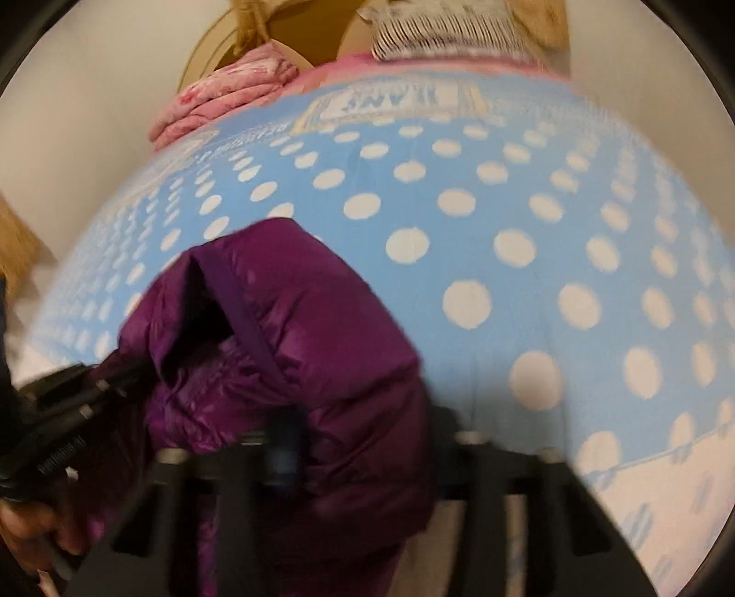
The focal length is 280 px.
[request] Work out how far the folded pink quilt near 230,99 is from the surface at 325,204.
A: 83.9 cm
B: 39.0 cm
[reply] A: 83.9 cm
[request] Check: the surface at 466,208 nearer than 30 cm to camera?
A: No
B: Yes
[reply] B: Yes
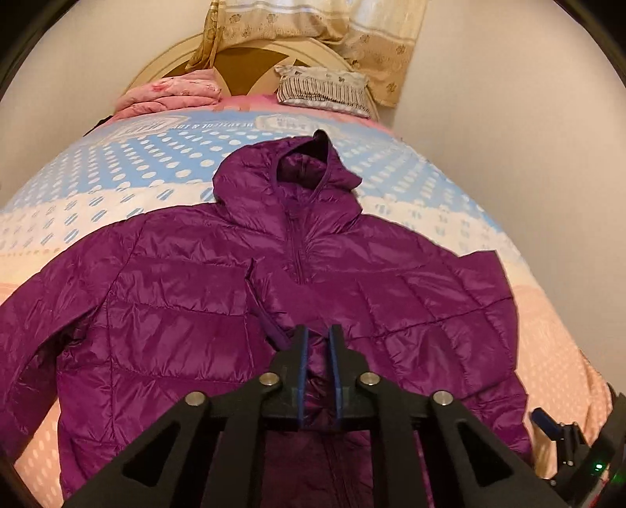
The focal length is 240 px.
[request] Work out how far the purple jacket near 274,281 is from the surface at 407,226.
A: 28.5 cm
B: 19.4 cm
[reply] A: 28.5 cm
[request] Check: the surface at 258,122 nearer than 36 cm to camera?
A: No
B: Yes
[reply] A: No
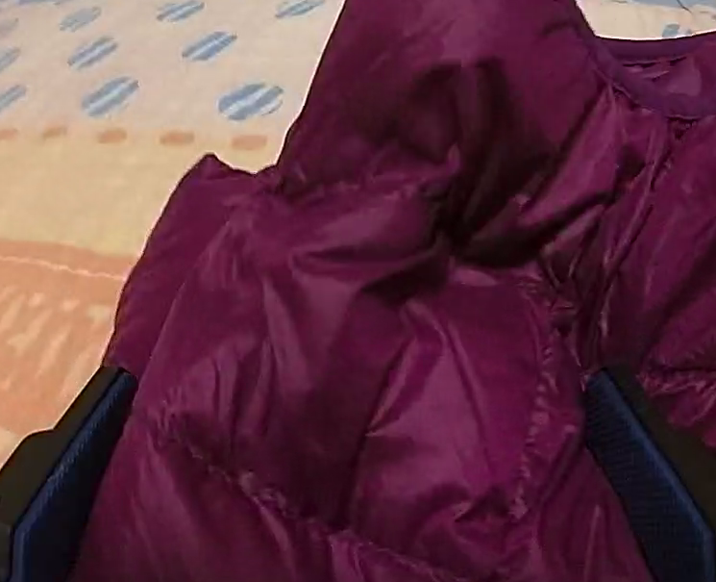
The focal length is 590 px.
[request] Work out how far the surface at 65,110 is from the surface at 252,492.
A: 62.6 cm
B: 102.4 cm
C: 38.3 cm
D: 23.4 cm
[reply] D: 23.4 cm
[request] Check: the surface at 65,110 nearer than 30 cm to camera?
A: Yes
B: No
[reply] A: Yes
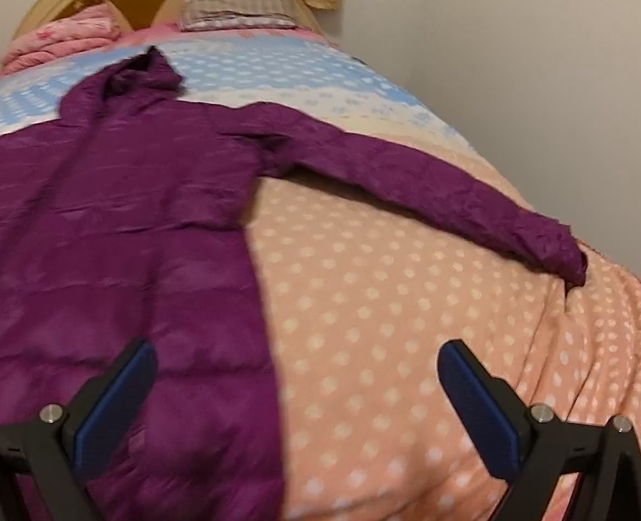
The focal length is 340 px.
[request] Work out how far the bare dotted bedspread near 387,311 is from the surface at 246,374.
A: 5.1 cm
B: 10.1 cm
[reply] B: 10.1 cm
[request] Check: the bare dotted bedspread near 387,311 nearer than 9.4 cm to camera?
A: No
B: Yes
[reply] A: No
